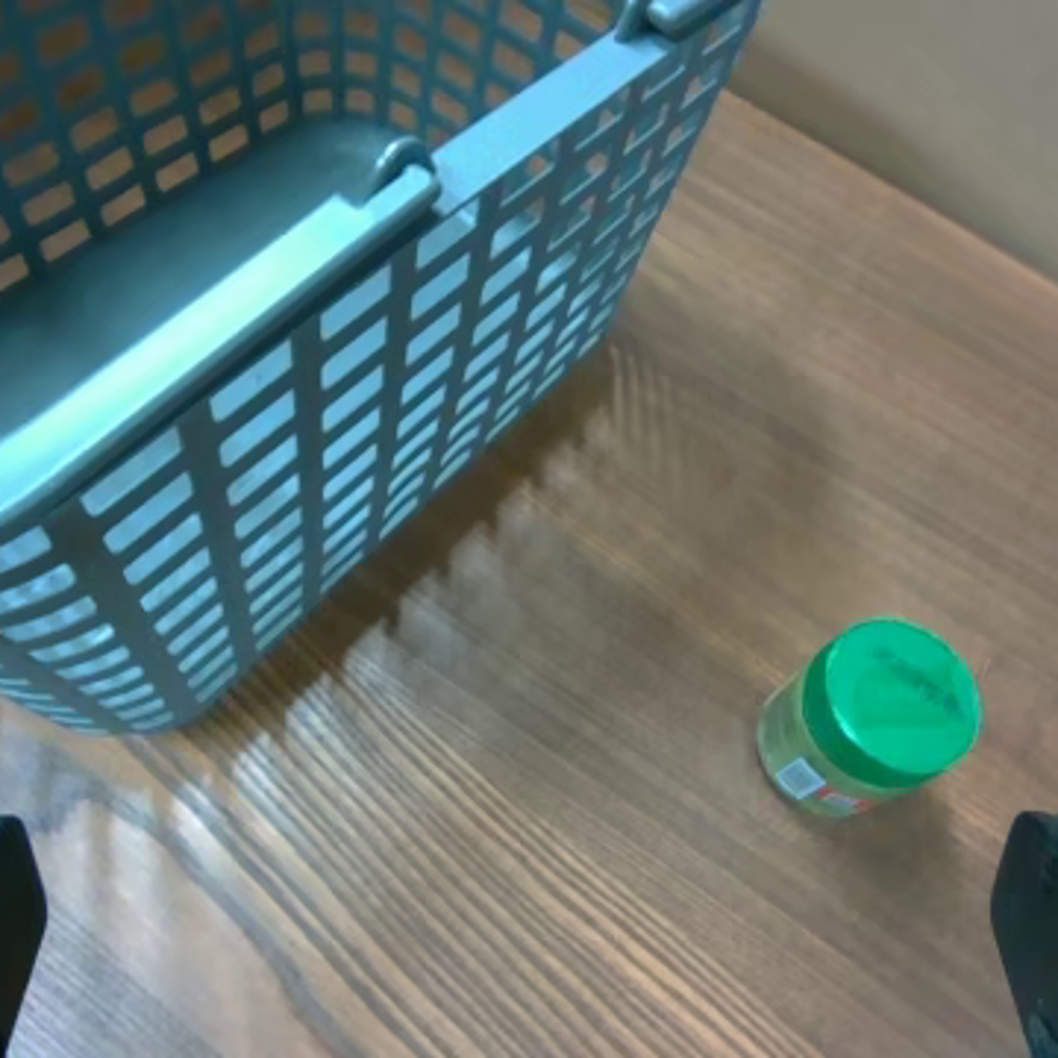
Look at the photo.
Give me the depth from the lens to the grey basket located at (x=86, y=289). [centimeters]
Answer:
Roughly 50.7 centimeters from the viewpoint.
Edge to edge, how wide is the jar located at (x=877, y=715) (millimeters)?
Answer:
64 millimeters
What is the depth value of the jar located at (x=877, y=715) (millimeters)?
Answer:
It's roughly 376 millimeters from the lens.
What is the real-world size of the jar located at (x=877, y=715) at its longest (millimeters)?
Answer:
Maybe 97 millimeters.
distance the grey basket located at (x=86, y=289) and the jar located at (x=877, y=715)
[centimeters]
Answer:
About 44.3 centimeters.
